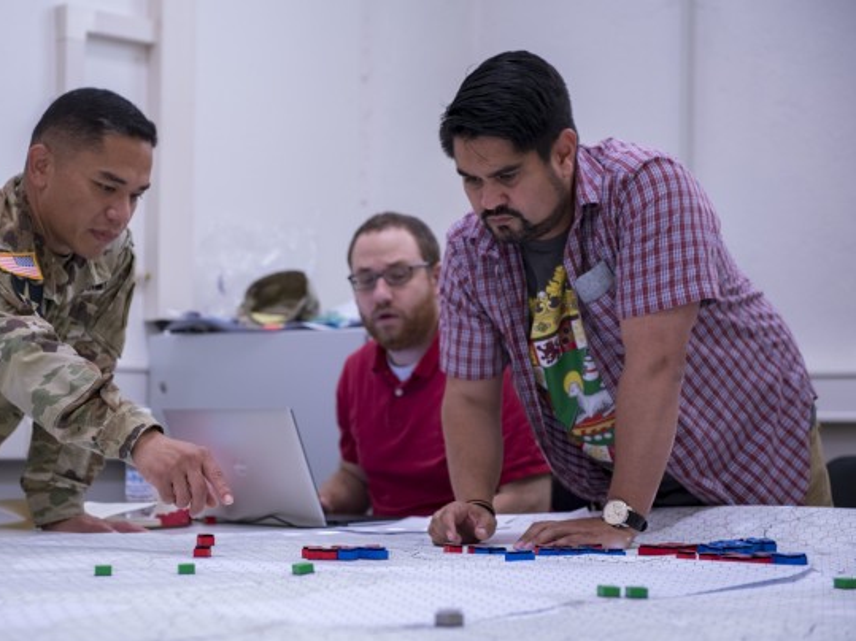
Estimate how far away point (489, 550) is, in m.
1.737
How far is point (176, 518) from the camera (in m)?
2.486
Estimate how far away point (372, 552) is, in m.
1.628
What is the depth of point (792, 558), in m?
1.558
